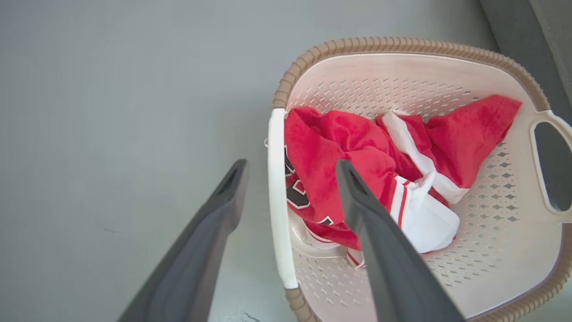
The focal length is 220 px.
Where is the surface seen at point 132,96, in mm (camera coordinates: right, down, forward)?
(-186, -71, 263)

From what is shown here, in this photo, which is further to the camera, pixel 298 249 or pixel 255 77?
pixel 255 77

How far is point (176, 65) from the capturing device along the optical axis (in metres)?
0.279

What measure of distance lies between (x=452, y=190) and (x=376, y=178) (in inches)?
3.68

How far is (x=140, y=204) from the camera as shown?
25.0 cm

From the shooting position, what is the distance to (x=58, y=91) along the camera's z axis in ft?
0.802

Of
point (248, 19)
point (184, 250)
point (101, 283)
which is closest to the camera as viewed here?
point (184, 250)

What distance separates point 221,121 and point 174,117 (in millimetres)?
57

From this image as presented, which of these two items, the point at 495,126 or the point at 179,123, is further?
the point at 179,123

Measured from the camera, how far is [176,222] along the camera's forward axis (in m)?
0.256

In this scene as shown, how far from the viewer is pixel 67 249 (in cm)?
22.8

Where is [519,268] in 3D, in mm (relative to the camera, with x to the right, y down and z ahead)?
(211, 103, 182)

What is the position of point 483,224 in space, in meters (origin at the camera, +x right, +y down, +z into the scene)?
(0.219, 0.078, 0.231)

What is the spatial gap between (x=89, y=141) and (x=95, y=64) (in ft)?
0.315

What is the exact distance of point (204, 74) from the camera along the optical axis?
11.24 inches

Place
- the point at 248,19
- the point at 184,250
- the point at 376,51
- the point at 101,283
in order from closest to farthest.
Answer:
1. the point at 184,250
2. the point at 376,51
3. the point at 101,283
4. the point at 248,19

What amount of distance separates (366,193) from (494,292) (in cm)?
19.7

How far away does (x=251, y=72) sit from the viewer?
300 mm

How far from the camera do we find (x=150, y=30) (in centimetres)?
27.7

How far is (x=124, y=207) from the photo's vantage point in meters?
0.246

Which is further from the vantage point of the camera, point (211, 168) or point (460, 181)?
point (211, 168)

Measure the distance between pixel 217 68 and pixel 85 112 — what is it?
0.538ft

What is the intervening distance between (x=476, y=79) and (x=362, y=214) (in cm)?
22.9
